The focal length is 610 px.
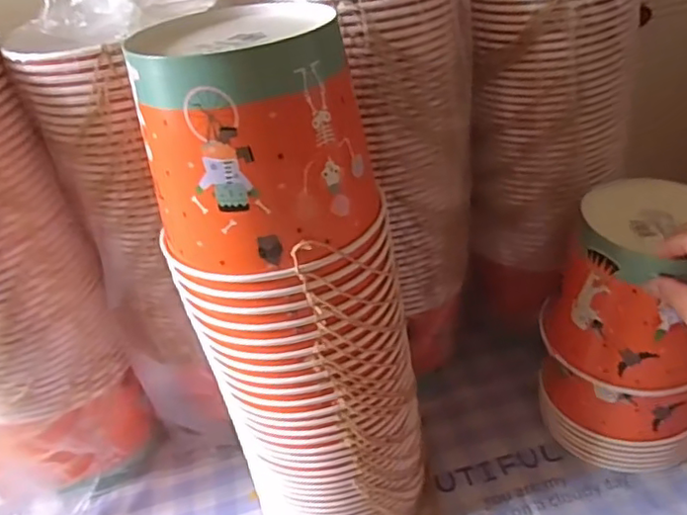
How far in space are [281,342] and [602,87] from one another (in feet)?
1.21

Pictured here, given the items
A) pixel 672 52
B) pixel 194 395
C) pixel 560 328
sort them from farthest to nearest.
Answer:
pixel 672 52
pixel 194 395
pixel 560 328

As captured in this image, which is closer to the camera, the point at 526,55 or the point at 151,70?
the point at 151,70

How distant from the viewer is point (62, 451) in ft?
1.99

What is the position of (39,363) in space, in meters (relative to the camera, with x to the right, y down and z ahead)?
(-0.267, 0.093, 0.553)

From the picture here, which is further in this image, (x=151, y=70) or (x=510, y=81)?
(x=510, y=81)

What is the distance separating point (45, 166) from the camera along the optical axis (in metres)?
0.52

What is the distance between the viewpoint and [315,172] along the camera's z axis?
37.6 centimetres

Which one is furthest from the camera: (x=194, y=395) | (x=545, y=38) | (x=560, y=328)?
(x=194, y=395)

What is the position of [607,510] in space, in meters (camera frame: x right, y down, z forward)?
(0.248, 0.237, 0.556)

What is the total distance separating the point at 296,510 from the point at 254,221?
12.10 inches

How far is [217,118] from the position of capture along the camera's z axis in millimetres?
349

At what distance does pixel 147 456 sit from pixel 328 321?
0.38 m

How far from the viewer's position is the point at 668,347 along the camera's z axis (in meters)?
0.50

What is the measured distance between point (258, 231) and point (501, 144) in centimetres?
30.2

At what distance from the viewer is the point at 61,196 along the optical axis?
53.2 cm

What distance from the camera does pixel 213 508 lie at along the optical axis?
0.63 m

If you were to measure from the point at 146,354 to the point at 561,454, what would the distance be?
428 millimetres

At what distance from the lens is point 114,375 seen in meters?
0.61

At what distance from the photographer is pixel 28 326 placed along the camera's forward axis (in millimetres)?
530

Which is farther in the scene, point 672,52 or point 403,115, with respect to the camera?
point 672,52

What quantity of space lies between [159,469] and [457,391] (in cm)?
34.5

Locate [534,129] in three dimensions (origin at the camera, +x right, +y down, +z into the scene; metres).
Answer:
(0.175, -0.117, 0.555)
